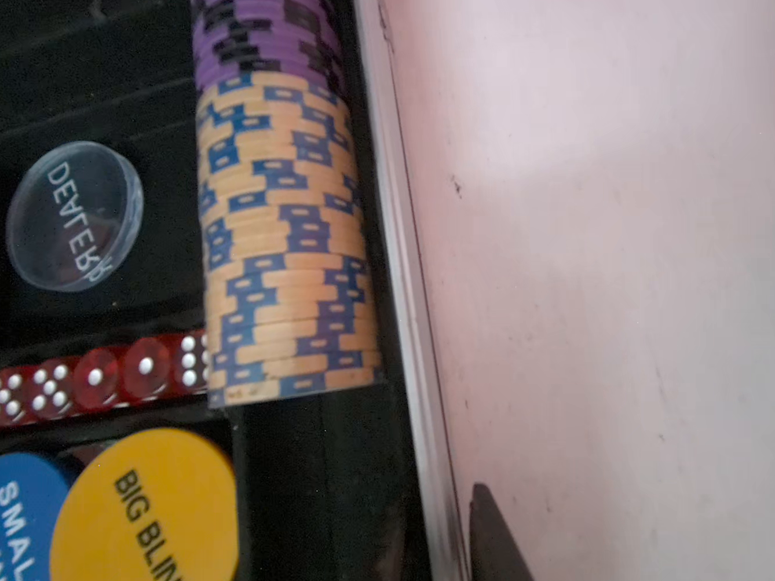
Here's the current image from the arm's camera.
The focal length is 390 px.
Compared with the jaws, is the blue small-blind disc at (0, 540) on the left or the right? left
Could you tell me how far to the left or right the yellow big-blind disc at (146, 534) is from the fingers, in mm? left 75
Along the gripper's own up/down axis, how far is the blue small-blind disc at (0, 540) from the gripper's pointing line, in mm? down 20
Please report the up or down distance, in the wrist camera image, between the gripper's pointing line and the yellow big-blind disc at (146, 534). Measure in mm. down 10
